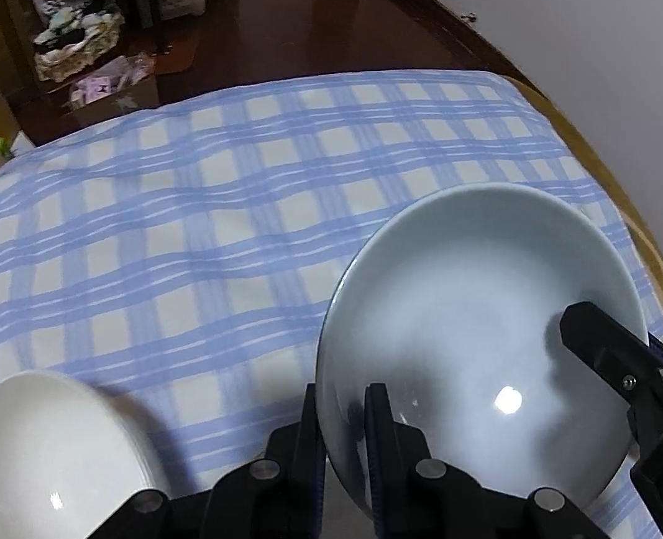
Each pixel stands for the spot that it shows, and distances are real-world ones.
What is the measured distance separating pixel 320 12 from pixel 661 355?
5.377 feet

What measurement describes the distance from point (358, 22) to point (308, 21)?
20.8cm

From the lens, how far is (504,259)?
129 millimetres

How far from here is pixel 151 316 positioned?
22.7 centimetres

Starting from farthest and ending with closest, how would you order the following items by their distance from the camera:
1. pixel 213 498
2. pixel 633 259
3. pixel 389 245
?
pixel 633 259
pixel 389 245
pixel 213 498

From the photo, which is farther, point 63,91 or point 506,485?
point 63,91

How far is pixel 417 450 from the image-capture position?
0.272ft

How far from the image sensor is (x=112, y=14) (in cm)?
84.9

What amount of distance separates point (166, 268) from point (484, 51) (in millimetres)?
1461

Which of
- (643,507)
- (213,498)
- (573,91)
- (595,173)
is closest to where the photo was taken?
(213,498)

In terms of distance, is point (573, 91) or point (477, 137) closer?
point (477, 137)

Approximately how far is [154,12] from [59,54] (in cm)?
32.2

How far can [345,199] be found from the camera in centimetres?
28.5

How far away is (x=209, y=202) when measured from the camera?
27.2 cm

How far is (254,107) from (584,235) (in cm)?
29.0

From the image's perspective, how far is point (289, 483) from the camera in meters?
0.074

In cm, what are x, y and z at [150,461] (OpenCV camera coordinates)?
(-8.6, 8.8, 14.9)

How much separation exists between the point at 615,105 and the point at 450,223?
3.859 feet

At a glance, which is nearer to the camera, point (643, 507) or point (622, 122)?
point (643, 507)

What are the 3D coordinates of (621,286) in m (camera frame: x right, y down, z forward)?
(0.099, 0.004, 0.104)

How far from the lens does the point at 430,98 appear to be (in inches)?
13.90

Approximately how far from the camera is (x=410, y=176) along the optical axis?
300 millimetres

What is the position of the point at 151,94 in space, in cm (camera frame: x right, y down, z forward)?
(-47.9, -47.1, 86.7)
